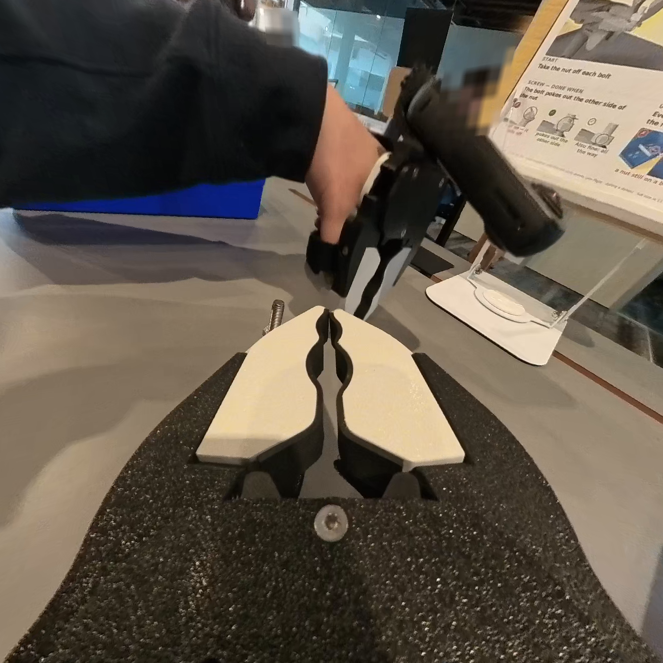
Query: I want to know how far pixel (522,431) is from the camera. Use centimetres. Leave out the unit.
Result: 23.6
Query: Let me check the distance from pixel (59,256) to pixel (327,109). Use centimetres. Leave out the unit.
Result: 26.2
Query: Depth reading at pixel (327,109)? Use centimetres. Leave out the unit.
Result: 18.7
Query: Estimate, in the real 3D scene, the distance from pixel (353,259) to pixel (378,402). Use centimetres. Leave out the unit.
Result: 13.5
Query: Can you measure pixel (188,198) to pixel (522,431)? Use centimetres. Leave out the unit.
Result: 44.7
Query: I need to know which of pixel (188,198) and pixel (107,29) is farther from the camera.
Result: pixel (188,198)
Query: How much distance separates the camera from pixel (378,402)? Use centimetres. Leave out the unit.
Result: 7.6
